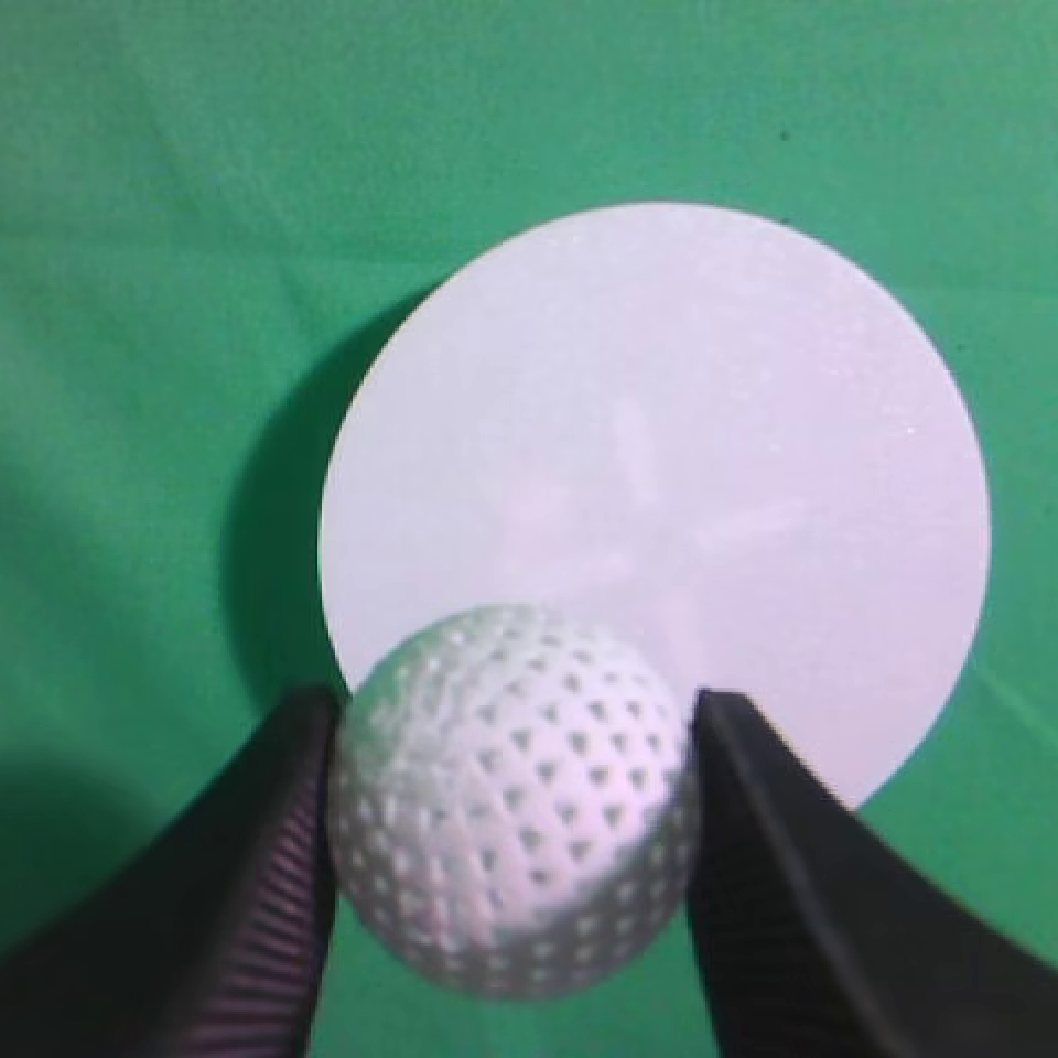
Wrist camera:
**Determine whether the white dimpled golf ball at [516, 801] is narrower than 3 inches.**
yes

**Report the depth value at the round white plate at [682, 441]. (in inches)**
The camera sees the round white plate at [682, 441] at a depth of 7.6 inches.

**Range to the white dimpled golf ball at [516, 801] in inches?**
From the viewpoint of this photo, the white dimpled golf ball at [516, 801] is 3.7 inches away.

